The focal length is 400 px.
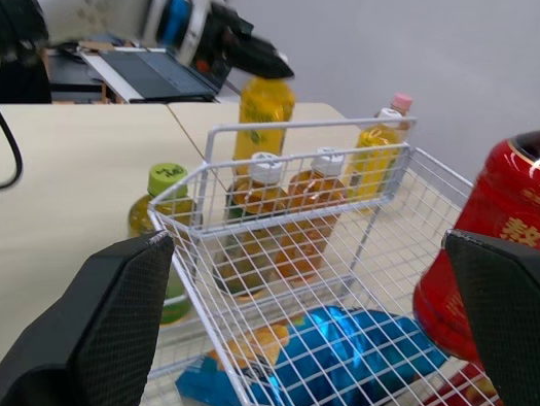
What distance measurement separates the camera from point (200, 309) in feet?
0.576

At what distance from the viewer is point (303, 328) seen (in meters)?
0.266

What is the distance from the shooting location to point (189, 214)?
0.820ft

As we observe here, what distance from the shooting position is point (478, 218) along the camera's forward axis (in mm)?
188

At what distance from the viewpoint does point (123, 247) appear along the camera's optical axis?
8.1 centimetres

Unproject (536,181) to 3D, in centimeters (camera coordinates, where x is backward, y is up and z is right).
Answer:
(-16.3, 0.9, 11.1)

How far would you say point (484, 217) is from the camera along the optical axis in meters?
0.185

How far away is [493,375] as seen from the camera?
81 mm

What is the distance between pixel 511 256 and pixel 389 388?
0.224m

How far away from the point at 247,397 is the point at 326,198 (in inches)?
10.36

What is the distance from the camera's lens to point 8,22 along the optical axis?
280 millimetres

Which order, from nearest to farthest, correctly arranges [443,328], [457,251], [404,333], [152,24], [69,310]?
[69,310] < [457,251] < [443,328] < [404,333] < [152,24]

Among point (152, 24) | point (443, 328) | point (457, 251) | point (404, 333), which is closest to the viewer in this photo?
point (457, 251)

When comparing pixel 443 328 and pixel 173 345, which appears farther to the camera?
pixel 173 345

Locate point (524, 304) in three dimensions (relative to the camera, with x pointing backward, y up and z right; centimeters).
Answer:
(-7.1, -1.8, 4.6)

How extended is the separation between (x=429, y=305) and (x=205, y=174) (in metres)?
0.146

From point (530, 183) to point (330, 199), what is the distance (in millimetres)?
233

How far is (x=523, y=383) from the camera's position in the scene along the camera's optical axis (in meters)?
0.071

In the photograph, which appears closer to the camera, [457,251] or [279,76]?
[457,251]

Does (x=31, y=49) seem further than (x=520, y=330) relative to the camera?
Yes

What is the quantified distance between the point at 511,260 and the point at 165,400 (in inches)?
11.83

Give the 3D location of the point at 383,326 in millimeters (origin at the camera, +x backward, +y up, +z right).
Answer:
(-284, -88, 81)

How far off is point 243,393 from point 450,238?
95 millimetres
